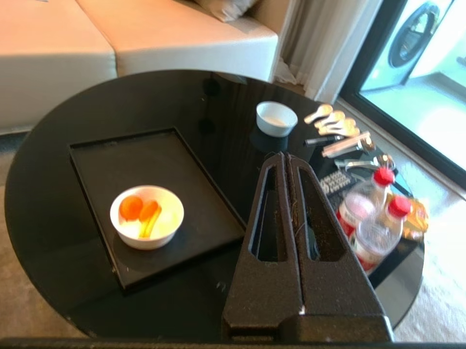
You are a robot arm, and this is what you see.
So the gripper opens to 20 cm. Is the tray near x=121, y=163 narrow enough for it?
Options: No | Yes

No

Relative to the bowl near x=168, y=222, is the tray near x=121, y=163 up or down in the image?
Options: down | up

up

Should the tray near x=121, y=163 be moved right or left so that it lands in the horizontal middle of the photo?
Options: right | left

right

